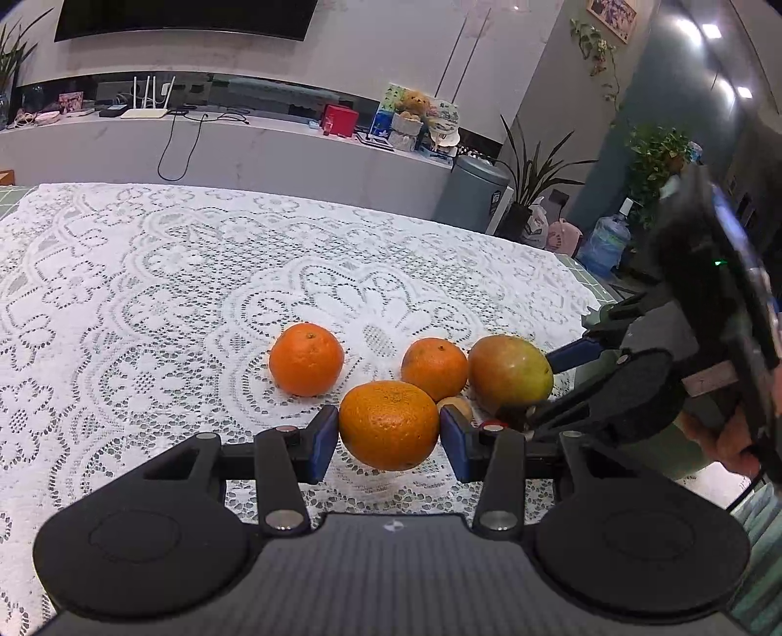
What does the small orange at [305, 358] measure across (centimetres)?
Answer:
4.4 centimetres
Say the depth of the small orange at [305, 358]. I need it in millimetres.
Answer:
210 millimetres
